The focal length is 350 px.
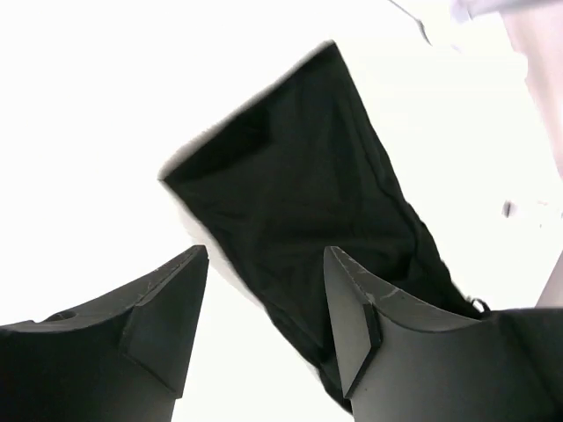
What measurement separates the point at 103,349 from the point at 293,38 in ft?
1.039

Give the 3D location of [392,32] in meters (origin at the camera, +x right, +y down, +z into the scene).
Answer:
(0.120, -0.203, 0.376)

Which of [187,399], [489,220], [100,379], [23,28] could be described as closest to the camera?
[100,379]

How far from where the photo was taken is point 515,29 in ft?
1.644

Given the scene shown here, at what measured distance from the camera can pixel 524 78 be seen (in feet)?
1.792

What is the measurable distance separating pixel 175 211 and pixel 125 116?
0.082 m

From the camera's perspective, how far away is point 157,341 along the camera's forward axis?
8.9 cm

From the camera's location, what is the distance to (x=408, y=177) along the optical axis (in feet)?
1.432

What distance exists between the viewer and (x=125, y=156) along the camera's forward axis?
0.259 m

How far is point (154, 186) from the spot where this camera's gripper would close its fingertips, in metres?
0.163

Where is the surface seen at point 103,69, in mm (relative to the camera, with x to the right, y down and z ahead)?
(-127, -104, 240)

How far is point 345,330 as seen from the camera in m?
0.107

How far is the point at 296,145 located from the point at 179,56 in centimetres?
12.6

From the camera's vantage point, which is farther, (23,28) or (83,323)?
(23,28)

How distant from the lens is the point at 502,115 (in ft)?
1.736

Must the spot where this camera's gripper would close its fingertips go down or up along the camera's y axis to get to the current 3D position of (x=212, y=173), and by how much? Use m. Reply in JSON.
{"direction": "up", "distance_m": 0.052}

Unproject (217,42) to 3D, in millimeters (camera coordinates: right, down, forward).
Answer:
(-54, -141, 278)

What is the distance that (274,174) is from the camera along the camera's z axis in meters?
0.318

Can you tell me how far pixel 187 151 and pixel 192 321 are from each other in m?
0.188

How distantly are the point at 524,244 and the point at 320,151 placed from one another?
1.798ft

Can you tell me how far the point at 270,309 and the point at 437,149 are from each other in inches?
12.14

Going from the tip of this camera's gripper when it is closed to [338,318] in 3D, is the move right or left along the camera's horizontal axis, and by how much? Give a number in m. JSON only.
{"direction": "right", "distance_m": 0.025}

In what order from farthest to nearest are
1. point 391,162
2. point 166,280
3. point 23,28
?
1. point 391,162
2. point 23,28
3. point 166,280

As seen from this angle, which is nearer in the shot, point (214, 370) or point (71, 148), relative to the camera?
point (71, 148)

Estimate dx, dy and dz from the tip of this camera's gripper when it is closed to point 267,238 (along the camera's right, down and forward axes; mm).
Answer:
(-9, 5, 175)

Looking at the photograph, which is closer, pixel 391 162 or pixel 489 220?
pixel 391 162

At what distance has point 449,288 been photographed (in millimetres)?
509
